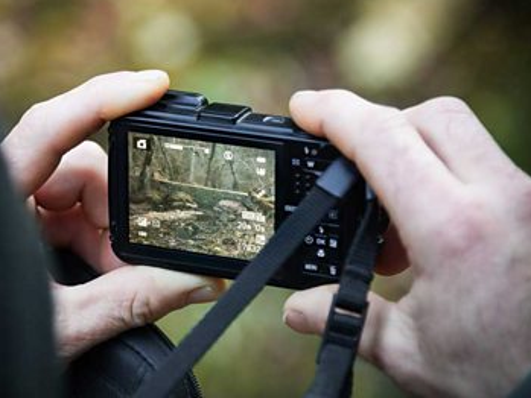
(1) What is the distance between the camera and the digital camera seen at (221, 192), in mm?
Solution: around 788 mm
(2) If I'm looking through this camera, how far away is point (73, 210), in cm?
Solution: around 86.7 cm
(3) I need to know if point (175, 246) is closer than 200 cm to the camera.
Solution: yep
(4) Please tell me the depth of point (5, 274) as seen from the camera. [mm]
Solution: around 578 mm
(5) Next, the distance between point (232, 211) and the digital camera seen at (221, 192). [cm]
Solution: around 0.9 cm
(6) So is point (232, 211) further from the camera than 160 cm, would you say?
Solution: nope
